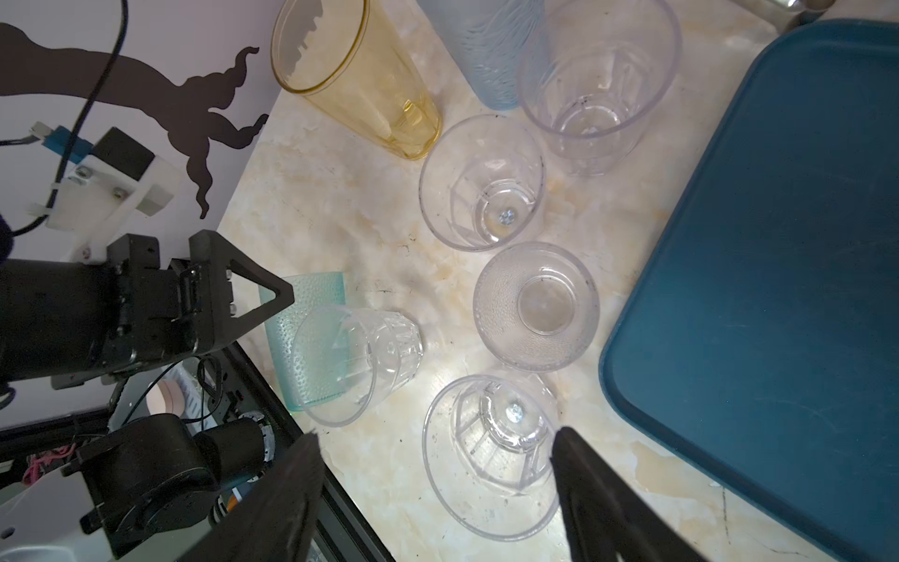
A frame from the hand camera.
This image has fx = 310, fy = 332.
**Question:** Looking at this frame, how far are the fingertips from the dark blue tray at pixel column 750, row 359?
Options: 0.142 metres | 0.226 metres
**Answer:** 0.226 metres

